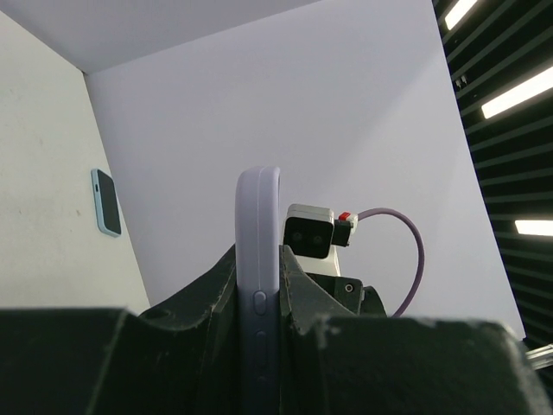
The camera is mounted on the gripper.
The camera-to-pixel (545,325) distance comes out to 2657 mm.
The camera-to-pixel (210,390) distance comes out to 67 mm.
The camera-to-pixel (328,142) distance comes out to 887 mm.
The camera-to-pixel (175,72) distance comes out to 898 mm.
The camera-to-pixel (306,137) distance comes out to 888 mm.
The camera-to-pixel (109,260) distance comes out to 705 mm.
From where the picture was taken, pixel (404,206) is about 879 mm away.
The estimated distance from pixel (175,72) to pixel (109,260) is 517 mm.
